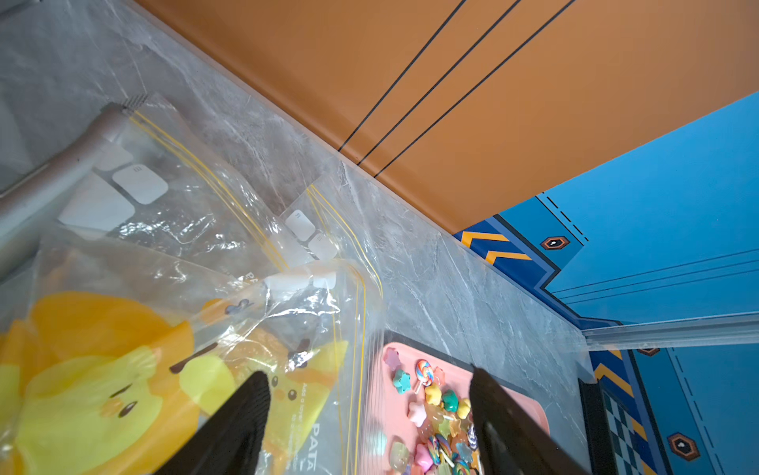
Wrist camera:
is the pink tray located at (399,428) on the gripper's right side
Yes.
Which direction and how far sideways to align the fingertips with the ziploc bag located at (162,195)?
5.4 inches left.
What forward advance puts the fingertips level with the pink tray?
4.3 inches.
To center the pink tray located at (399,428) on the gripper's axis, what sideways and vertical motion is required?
1.2 inches right / 8.8 inches down.
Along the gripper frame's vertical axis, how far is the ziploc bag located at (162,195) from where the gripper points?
1.2 inches up.
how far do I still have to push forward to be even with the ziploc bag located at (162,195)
4.1 inches.
